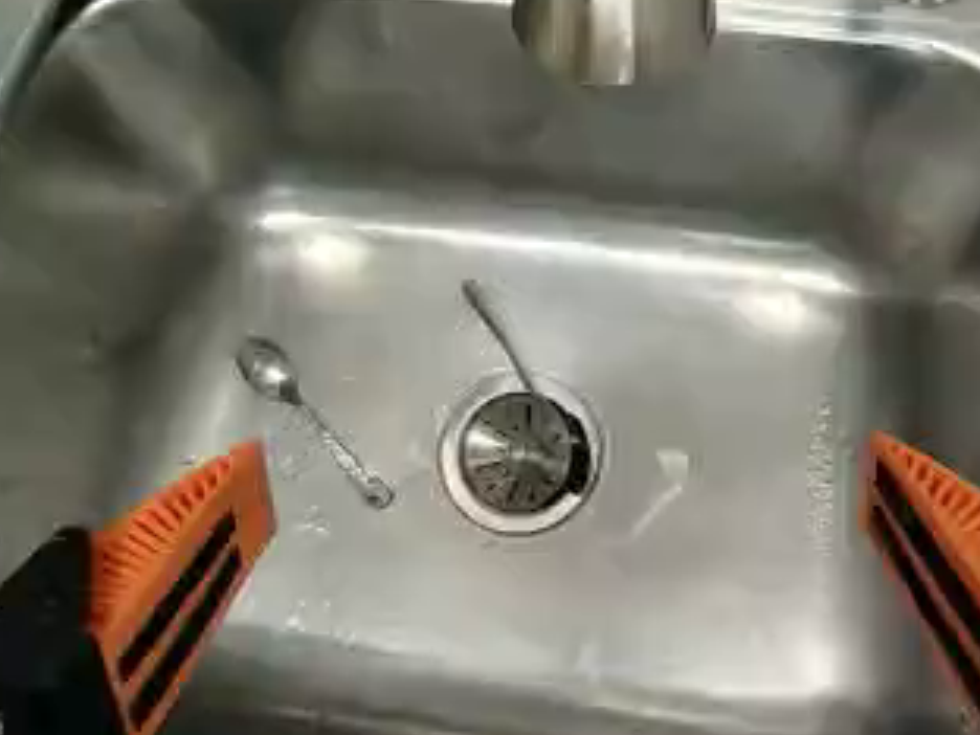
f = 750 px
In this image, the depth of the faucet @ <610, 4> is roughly 17.8 cm.
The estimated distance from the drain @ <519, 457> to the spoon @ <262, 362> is 19.8 cm.
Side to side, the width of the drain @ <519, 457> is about 11.0 cm.
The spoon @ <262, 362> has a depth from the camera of 54.1 cm.
